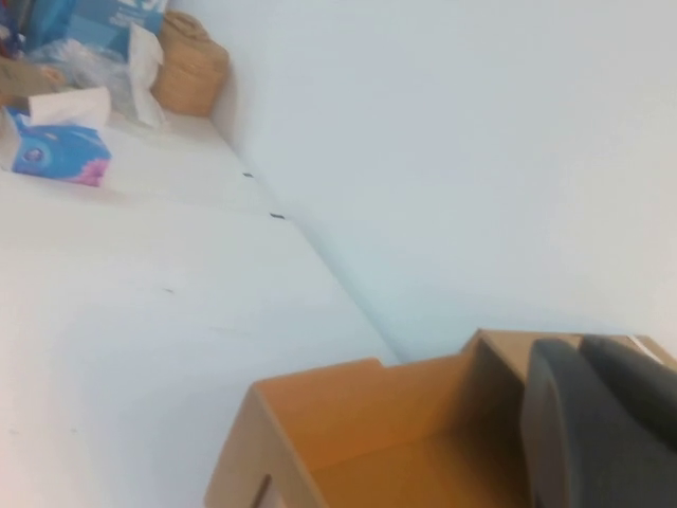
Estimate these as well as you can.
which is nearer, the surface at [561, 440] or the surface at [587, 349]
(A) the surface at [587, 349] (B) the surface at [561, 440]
(B) the surface at [561, 440]
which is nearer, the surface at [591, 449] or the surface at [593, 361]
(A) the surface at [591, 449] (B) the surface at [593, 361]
(A) the surface at [591, 449]
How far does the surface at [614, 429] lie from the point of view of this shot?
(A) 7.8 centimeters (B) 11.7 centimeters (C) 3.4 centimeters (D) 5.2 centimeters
(A) 7.8 centimeters
